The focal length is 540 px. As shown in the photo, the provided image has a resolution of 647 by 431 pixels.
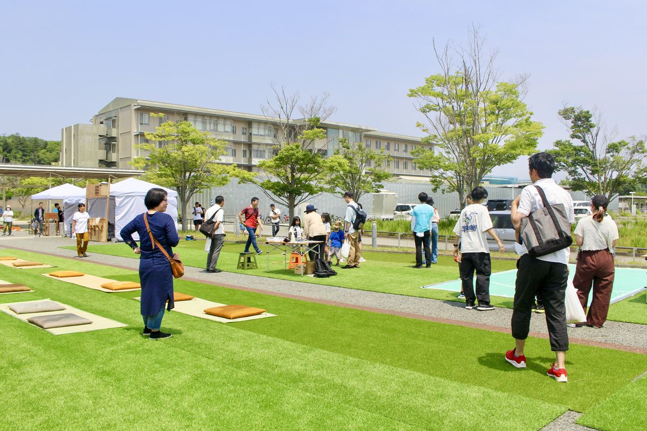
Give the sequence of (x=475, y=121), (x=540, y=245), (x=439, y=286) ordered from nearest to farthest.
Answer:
(x=540, y=245) < (x=439, y=286) < (x=475, y=121)

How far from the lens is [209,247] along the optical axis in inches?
514

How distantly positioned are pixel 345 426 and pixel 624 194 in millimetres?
64357

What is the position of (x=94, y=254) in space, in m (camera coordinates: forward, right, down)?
(18.17, -7.74, 1.32)

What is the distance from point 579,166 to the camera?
38906mm

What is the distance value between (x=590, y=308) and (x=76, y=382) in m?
6.24

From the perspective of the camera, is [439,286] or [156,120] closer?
[439,286]

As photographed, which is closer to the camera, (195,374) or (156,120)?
(195,374)

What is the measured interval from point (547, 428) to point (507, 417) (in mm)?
289

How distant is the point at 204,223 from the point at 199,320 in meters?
5.29

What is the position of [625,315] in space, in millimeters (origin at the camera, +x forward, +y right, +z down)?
(7809, 4373, 1450)

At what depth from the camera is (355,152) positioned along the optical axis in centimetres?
3856

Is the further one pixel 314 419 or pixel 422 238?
pixel 422 238

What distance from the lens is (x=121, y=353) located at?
570cm

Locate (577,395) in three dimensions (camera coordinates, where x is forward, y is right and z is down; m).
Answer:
(4.45, 2.10, 1.49)

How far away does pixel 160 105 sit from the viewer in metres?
56.5

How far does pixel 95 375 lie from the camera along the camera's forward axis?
4934mm

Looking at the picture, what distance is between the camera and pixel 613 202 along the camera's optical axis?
162 feet

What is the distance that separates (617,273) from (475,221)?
20.6 feet

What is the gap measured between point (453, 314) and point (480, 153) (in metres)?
18.4

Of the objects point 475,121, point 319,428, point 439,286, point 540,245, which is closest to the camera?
point 319,428

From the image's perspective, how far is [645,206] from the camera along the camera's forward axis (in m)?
69.6

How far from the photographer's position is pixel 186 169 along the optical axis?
32.8 meters
